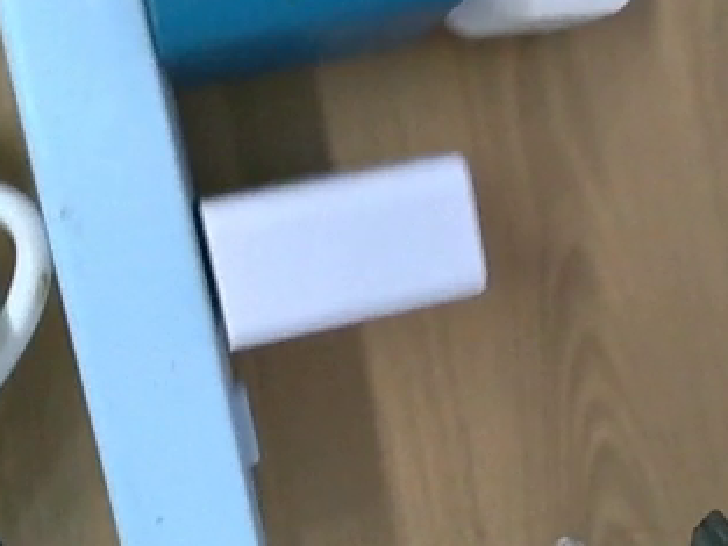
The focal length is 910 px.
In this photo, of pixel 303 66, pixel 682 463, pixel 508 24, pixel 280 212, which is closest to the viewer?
pixel 280 212

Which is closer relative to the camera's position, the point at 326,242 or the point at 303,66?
the point at 326,242

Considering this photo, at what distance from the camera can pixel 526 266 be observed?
0.232m

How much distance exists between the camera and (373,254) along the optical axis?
0.168 meters

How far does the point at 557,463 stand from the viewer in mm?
237

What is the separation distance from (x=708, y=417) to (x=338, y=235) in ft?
0.428

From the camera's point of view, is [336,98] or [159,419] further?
[336,98]

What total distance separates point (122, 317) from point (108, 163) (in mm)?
29

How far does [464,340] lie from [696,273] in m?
0.065

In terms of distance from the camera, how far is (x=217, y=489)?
17.8cm

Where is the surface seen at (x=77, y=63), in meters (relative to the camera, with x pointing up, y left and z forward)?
(0.038, 0.052, 0.163)

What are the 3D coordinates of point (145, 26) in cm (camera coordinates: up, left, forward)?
(4.4, 3.9, 16.3)

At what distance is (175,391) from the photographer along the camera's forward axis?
6.86 inches

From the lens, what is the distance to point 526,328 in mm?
233

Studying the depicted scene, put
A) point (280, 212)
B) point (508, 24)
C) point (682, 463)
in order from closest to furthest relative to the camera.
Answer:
1. point (280, 212)
2. point (508, 24)
3. point (682, 463)

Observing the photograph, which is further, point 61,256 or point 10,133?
point 10,133

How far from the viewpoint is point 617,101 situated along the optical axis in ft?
0.761

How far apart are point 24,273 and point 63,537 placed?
0.081 metres

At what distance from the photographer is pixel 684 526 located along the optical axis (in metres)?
0.244

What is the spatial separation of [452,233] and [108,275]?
0.212 feet

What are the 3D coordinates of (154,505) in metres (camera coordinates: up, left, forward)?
(-0.045, 0.041, 0.177)

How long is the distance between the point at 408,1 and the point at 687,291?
0.393ft

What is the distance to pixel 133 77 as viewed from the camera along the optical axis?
164 millimetres
